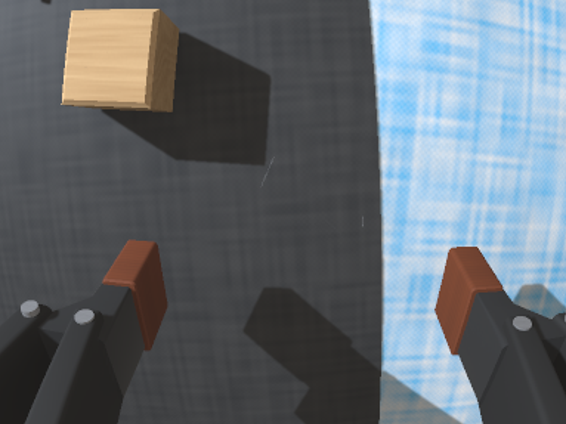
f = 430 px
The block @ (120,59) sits 113 mm from the camera.
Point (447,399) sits 170 mm from the camera.
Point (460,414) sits 172 mm from the camera.
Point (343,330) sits 161 mm from the camera.
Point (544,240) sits 157 mm from the camera.
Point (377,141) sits 148 mm from the camera.
